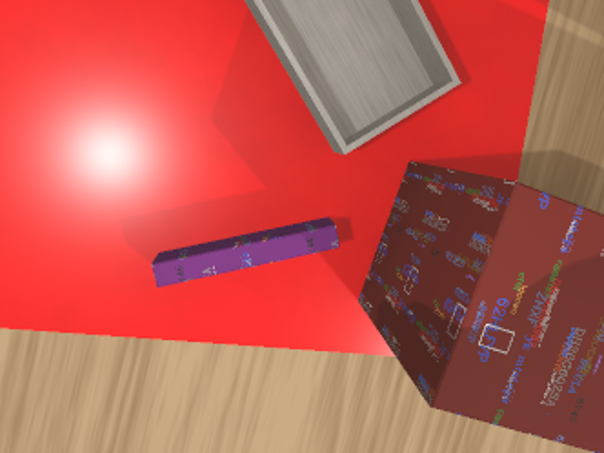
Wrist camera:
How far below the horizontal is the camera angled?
79 deg

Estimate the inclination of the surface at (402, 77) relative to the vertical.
90 deg

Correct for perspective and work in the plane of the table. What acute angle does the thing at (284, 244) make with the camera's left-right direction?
11 deg

